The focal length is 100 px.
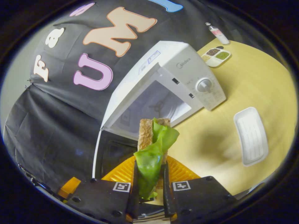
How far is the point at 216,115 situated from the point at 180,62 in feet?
0.728

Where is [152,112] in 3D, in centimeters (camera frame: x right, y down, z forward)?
(1.4, 0.1, 47.5)

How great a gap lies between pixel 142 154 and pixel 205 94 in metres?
0.235

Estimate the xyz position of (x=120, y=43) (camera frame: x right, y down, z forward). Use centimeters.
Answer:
(-15.8, -43.2, 41.2)

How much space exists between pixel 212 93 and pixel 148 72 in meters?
0.182

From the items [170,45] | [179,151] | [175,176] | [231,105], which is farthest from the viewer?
[179,151]

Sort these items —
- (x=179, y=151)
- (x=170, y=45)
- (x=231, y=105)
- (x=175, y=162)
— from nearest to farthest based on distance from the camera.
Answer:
(x=175, y=162) → (x=170, y=45) → (x=231, y=105) → (x=179, y=151)

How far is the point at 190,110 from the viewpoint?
326 millimetres

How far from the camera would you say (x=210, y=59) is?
0.348 metres

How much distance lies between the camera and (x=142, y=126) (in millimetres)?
130

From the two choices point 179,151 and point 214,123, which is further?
point 179,151

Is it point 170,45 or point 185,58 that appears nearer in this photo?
point 185,58

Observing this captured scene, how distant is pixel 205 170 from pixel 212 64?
0.468m

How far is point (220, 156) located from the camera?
7.89 inches

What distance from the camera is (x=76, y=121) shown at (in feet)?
2.285

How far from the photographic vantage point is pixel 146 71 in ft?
0.712

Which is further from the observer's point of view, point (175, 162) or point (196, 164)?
point (196, 164)

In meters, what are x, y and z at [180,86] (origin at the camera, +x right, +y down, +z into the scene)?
(0.081, -0.076, 0.242)

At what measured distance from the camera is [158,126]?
12.2 cm

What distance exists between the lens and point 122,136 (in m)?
0.418

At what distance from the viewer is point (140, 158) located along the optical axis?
0.313 ft

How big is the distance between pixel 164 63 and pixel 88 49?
0.543 meters

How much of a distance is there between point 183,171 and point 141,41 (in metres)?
0.620
